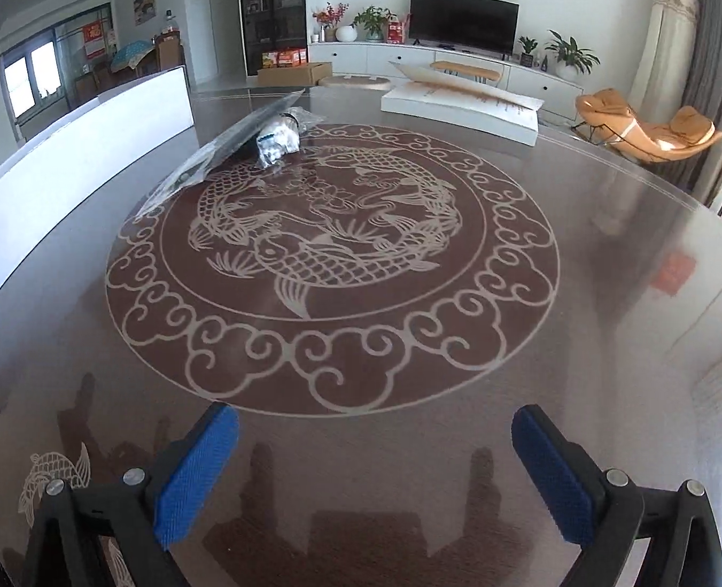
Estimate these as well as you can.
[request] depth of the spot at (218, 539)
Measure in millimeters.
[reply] 93 millimeters
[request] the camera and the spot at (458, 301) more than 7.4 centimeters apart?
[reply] yes
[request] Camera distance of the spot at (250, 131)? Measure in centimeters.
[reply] 26.1 centimeters
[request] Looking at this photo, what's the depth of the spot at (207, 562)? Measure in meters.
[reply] 0.086 meters
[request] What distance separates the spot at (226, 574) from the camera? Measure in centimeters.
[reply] 8.3 centimeters
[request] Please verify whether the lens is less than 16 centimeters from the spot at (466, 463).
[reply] yes
